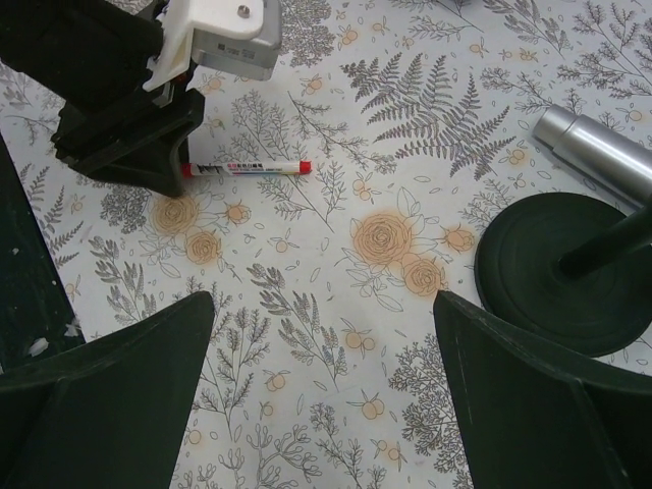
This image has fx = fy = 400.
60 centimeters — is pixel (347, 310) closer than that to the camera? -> yes
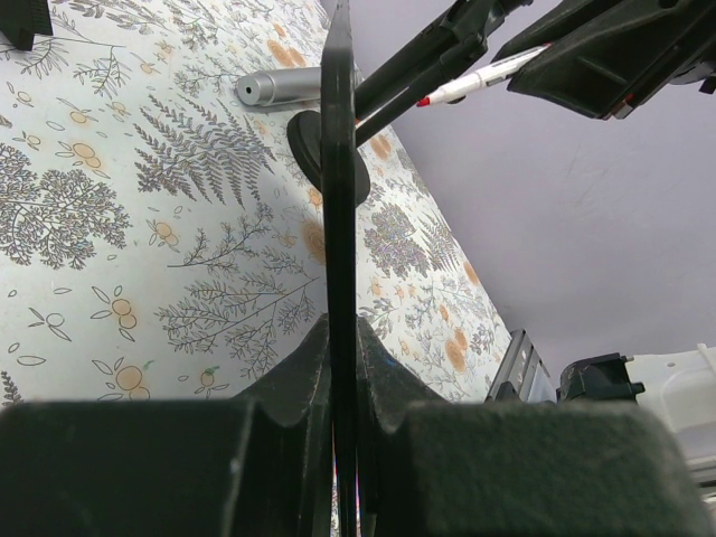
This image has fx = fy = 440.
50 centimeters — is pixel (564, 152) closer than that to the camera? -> no
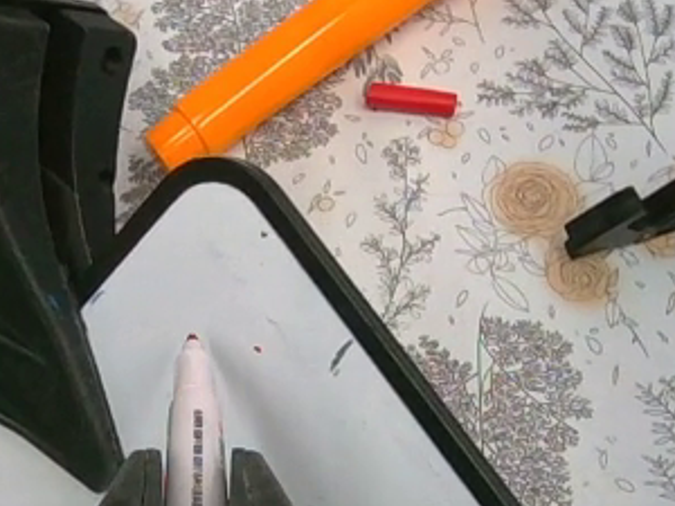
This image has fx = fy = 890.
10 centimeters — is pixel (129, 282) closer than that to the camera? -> no
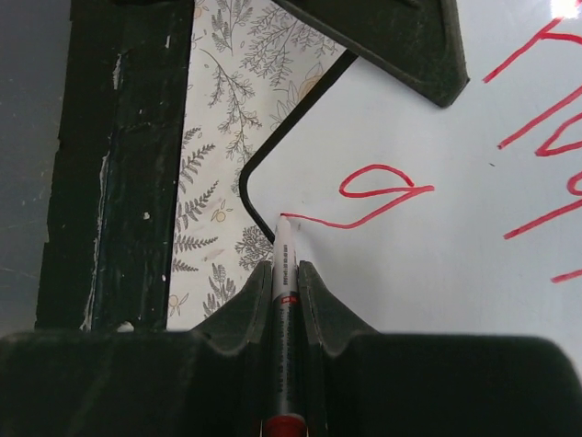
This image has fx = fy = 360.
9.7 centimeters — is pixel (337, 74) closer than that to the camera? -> no
